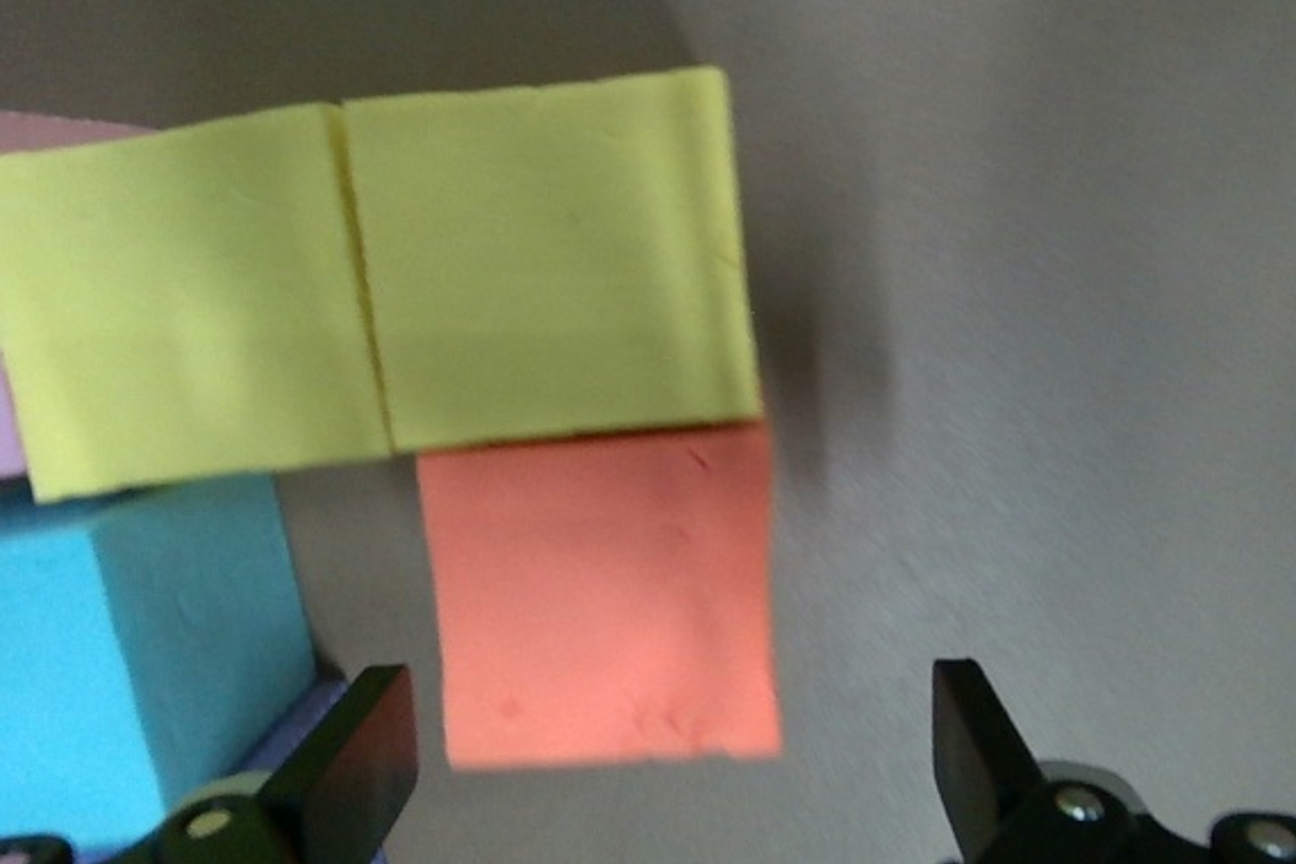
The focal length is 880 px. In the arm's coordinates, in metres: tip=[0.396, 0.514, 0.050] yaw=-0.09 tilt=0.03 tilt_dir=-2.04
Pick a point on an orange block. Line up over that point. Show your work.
Orange block: pixel (599, 562)
Where the gripper would land: (675, 671)
Gap right in the picture ≈ -0.012 m
Gap up in the picture ≈ 0.024 m
Picture right, in the arm's axes = (cos(yaw), sin(yaw)) = (cos(-0.09), sin(-0.09)) = (0.996, -0.090)
Picture up, in the arm's axes = (-sin(yaw), cos(yaw)) = (0.090, 0.996)
Move = gap right × picture right + gap up × picture up = -0.012 × (0.996, -0.090) + 0.024 × (0.090, 0.996) = (-0.010, 0.025) m
Target = tip + move = (0.396, 0.514) + (-0.010, 0.025) = (0.386, 0.539) m
Distance to move = √((-0.010)² + 0.025²) = 0.027 m
Lined up before the move (within 0.02 m)? 0.027 ≥ 0.02, so no
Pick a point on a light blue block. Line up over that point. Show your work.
Light blue block: pixel (153, 630)
Where the gripper would land: (675, 671)
Gap right in the picture ≈ -0.099 m
Gap up in the picture ≈ 0.008 m
Picture right, in the arm's axes = (cos(yaw), sin(yaw)) = (cos(-0.09), sin(-0.09)) = (0.996, -0.090)
Picture up, in the arm's axes = (-sin(yaw), cos(yaw)) = (0.090, 0.996)
Move = gap right × picture right + gap up × picture up = -0.099 × (0.996, -0.090) + 0.008 × (0.090, 0.996) = (-0.098, 0.017) m
Target = tip + move = (0.396, 0.514) + (-0.098, 0.017) = (0.298, 0.531) m
Distance to move = √((-0.098)² + 0.017²) = 0.099 m
Lined up before the move (within 0.02 m)? 0.099 ≥ 0.02, so no
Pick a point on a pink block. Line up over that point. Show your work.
Pink block: pixel (23, 130)
Where the gripper would land: (675, 671)
Gap right in the picture ≈ -0.117 m
Gap up in the picture ≈ 0.102 m
Picture right, in the arm's axes = (cos(yaw), sin(yaw)) = (cos(-0.09), sin(-0.09)) = (0.996, -0.090)
Picture up, in the arm's axes = (-sin(yaw), cos(yaw)) = (0.090, 0.996)
Move = gap right × picture right + gap up × picture up = -0.117 × (0.996, -0.090) + 0.102 × (0.090, 0.996) = (-0.107, 0.112) m
Target = tip + move = (0.396, 0.514) + (-0.107, 0.112) = (0.289, 0.626) m
Distance to move = √((-0.107)² + 0.112²) = 0.155 m
Lined up before the move (within 0.02 m)? 0.155 ≥ 0.02, so no
